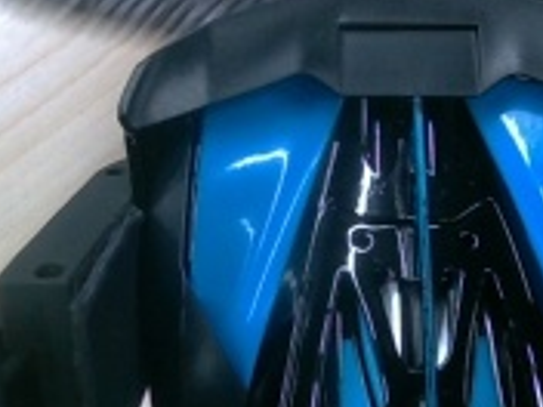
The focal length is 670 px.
Need depth of point 442,57 from the camera. Tell me briefly.
Answer:
About 7.3 cm.
What's the z-distance of point 344,272 from the camera? Answer in a sentence.
Answer:
It's 7.4 cm away.
How far away does point 229,272 sit from the point where this was shot? Answer in a sentence.
Answer:
The camera is 7.6 cm from point 229,272.
So how far is point 507,146 from point 282,90? Tell me briefly.
Answer:
Straight line: 2.7 cm.
what depth is point 421,300 at
Answer in a sentence.
Answer:
That's 7.4 cm.
Find the depth of point 266,377. Tell me briefly.
Answer:
Around 7.5 cm.
